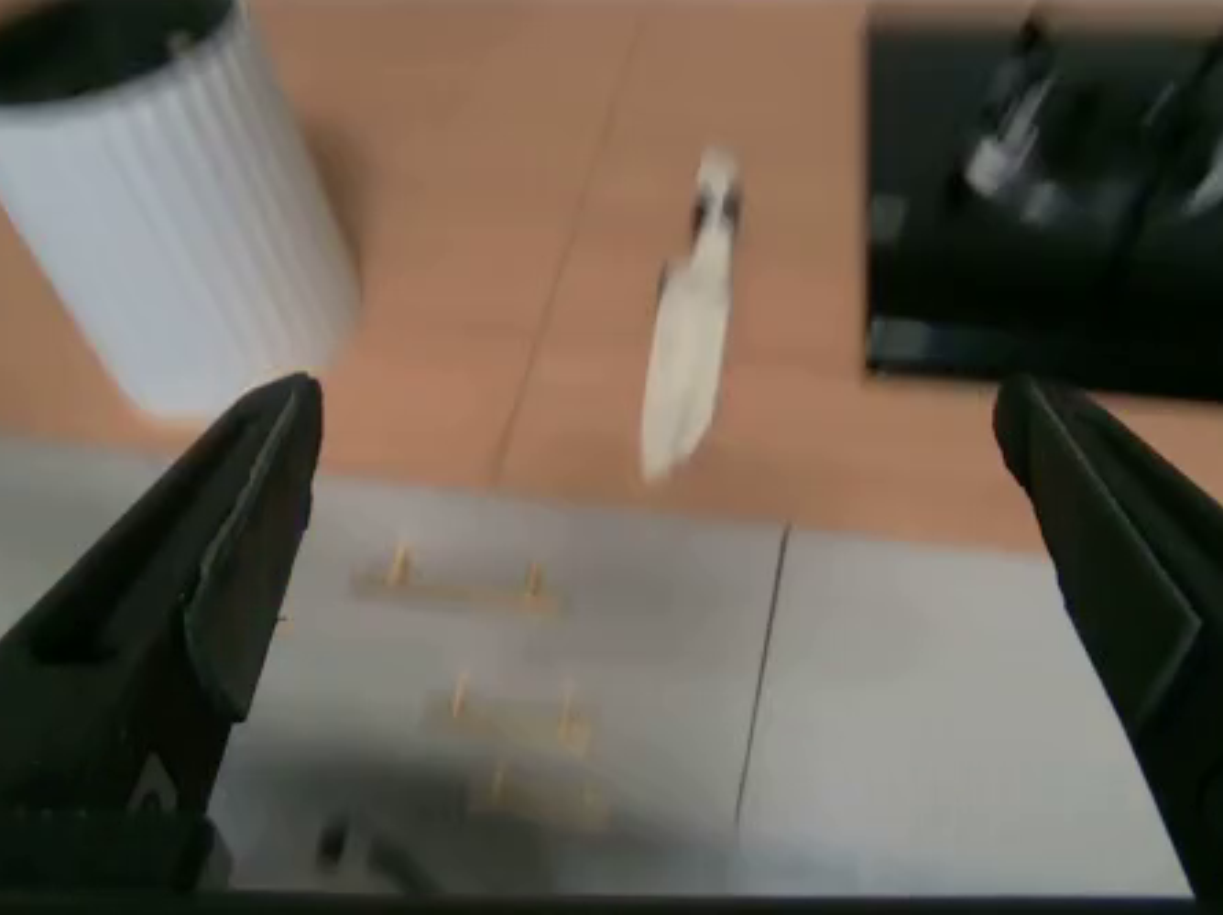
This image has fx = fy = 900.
From where the picture was taken, the knife @ <691, 325> is about 502mm away.
The real width of the knife @ <691, 325> is roughly 40mm.
The actual distance between the knife @ <691, 325> and the holder @ <149, 188> is close to 278mm.
